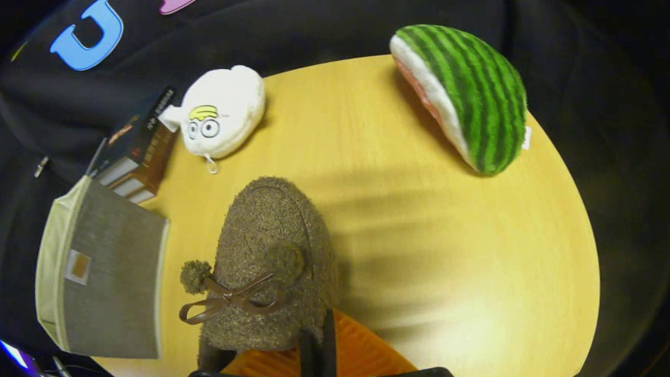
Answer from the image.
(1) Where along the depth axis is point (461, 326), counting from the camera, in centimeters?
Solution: Maybe 18.6 centimeters.
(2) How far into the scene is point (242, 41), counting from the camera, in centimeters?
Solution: Approximately 49.2 centimeters.
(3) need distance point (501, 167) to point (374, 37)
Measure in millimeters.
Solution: Close to 514 millimeters.
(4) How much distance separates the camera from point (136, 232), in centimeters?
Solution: Its depth is about 27.1 centimeters.
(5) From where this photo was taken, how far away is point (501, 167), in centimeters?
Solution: It's 24.6 centimeters away.
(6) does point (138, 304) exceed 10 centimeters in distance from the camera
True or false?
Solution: true
